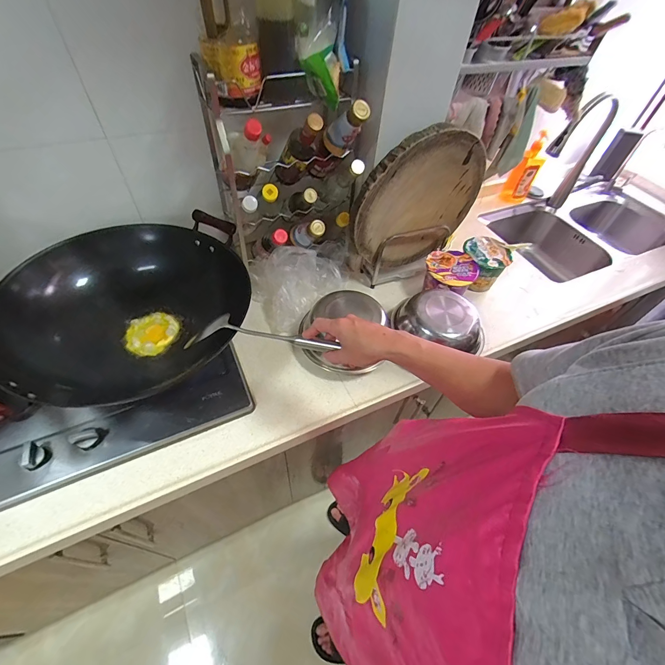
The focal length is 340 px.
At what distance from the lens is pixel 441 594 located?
0.793 feet

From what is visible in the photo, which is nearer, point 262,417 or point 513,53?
point 262,417

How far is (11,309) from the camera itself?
573 mm

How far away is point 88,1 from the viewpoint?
574 mm

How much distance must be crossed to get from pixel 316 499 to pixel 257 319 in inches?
33.25

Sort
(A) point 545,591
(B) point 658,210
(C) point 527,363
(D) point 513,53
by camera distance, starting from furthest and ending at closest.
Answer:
(B) point 658,210, (D) point 513,53, (C) point 527,363, (A) point 545,591

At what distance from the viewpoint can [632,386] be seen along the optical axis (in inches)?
8.91

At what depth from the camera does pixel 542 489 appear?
0.725ft

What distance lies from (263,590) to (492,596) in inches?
50.49

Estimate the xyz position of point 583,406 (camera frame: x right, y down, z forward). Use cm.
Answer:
(17.6, 5.2, 23.9)

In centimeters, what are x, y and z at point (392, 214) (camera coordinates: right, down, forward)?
(14.9, -29.2, 84.7)

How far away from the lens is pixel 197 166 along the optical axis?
0.82m

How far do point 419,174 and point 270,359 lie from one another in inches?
21.90

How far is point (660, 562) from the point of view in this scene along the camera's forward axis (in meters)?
0.15

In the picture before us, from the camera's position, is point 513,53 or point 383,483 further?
point 513,53

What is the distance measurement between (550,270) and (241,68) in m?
1.49

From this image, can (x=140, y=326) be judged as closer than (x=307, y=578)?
Yes

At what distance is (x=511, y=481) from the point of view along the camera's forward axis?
240 mm

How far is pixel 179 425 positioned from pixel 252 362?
20.6 centimetres

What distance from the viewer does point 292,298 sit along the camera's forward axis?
0.90 m

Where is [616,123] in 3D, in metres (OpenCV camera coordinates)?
(1.238, -0.910, 1.489)

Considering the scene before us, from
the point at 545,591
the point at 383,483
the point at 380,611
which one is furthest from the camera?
the point at 383,483

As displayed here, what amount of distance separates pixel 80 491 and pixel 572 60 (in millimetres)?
1727
